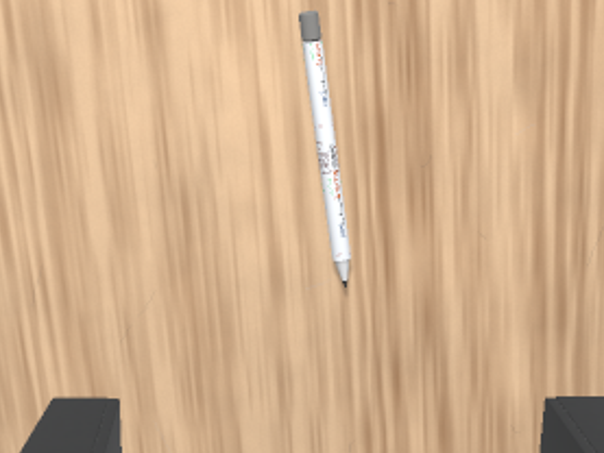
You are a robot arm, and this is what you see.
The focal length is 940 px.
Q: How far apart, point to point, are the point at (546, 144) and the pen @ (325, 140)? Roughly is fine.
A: 10 centimetres
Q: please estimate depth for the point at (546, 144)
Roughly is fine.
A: 41 centimetres
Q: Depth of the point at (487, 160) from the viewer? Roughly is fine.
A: 41 centimetres
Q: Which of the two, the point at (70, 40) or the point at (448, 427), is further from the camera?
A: the point at (448, 427)
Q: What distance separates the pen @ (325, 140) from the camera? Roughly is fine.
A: 39 centimetres
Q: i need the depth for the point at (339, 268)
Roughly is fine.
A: 41 centimetres
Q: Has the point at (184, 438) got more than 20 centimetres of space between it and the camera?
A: yes
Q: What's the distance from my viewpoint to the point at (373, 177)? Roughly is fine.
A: 41 centimetres
